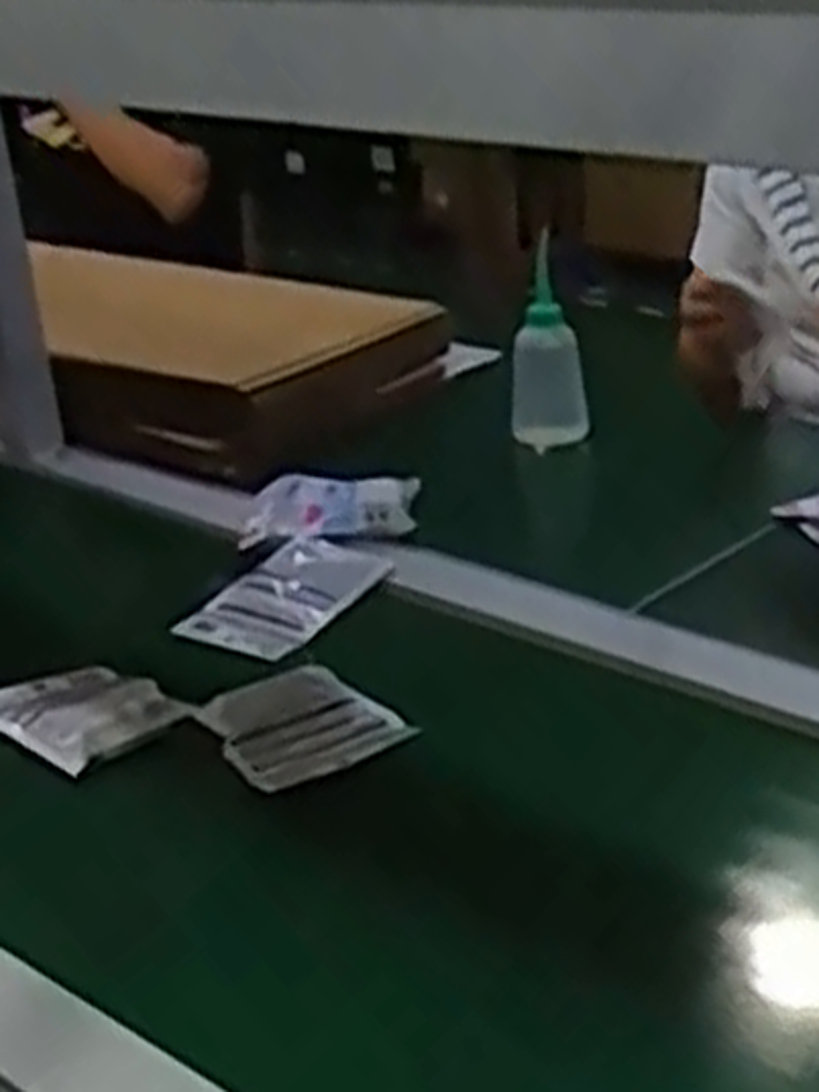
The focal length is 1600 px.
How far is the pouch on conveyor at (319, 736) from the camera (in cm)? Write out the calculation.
Edge pixels: (193, 715), (417, 732)
True size ≈ 13.5 cm
Apparent size = sqrt((417 - 193)^2 + (732 - 715)^2) = 225 px
Distance from the camera = focal length * true size / apparent size = 1600 * 13.5 / 225 = 96.0 cm
